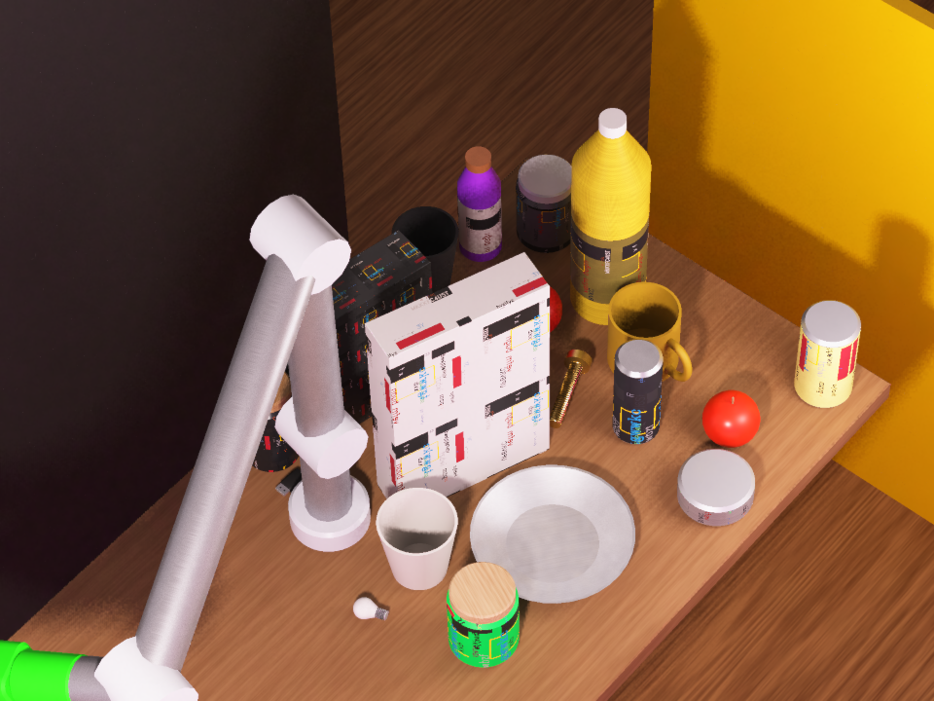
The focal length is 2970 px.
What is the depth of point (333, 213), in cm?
399.6
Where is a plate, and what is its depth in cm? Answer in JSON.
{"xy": [555, 533], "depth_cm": 326.4}
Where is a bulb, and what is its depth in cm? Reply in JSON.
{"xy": [369, 609], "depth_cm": 319.0}
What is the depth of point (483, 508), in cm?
326.3
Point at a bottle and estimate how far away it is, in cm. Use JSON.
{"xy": [479, 207], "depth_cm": 342.1}
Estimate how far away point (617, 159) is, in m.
3.236
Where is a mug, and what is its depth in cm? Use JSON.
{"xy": [650, 323], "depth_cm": 342.1}
